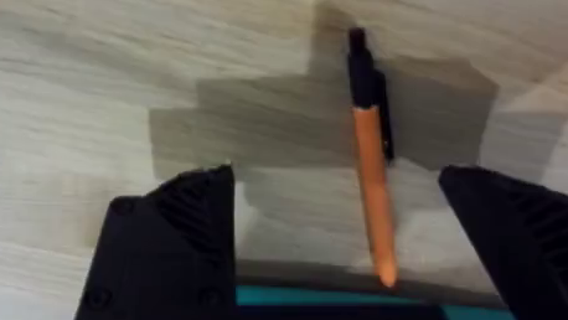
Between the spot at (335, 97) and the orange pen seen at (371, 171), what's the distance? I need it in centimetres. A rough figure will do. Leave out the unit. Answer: 4
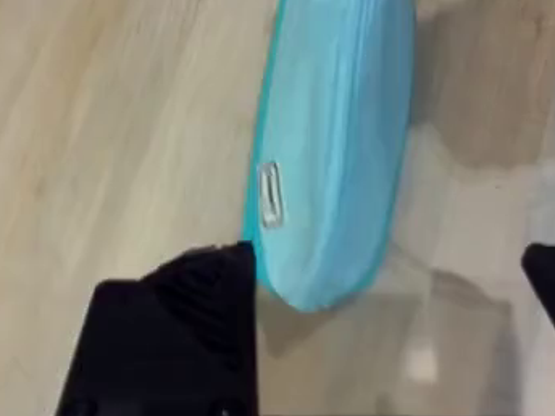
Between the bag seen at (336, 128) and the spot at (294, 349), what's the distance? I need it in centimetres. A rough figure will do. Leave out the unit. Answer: 13
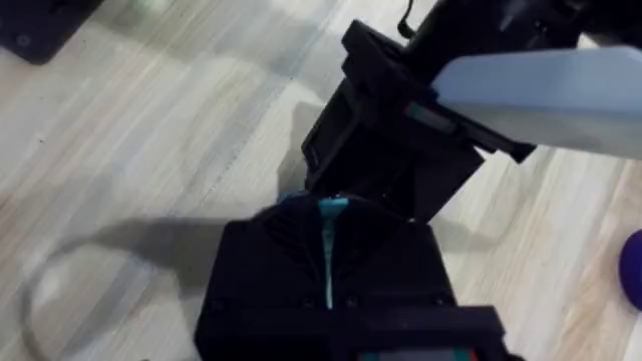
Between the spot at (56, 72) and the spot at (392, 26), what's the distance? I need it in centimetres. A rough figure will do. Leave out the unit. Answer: 28
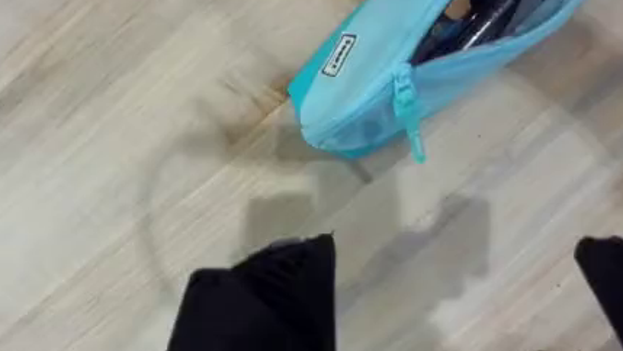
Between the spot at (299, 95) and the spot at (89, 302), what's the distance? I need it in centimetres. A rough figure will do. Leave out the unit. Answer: 22
